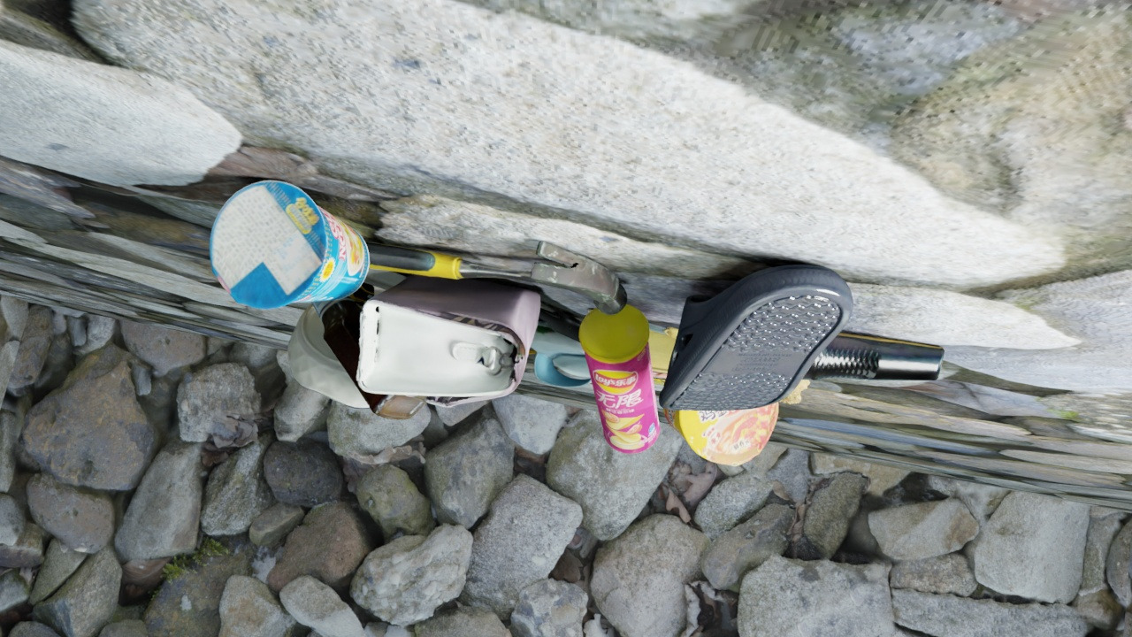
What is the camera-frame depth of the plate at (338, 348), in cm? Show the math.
Opposite edges: (339, 299), (394, 419)
True size across the line of sight ≈ 15.3 cm
Apparent size = sqrt((394 - 339)^2 + (419 - 299)^2) = 132 px
Focal length ≈ 810 px
Distance = focal length * true size / apparent size = 810 * 15.3 / 132 = 93.9 cm
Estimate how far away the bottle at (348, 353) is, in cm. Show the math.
Opposite edges: (338, 300), (399, 419)
True size across the line of sight ≈ 13.7 cm
Apparent size = sqrt((399 - 338)^2 + (419 - 300)^2) = 134 px
Distance = focal length * true size / apparent size = 810 * 13.7 / 134 = 82.8 cm
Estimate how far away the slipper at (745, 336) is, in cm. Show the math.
Opposite edges: (680, 318), (850, 317)
True size across the line of sight ≈ 14.2 cm
Apparent size = sqrt((850 - 680)^2 + (318 - 317)^2) = 170 px
Distance = focal length * true size / apparent size = 810 * 14.2 / 170 = 67.7 cm
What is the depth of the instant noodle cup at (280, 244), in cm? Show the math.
Opposite edges: (209, 244), (367, 244)
True size across the line of sight ≈ 13.0 cm
Apparent size = 367 - 209 = 158 px
Distance = focal length * true size / apparent size = 810 * 13.0 / 158 = 66.6 cm
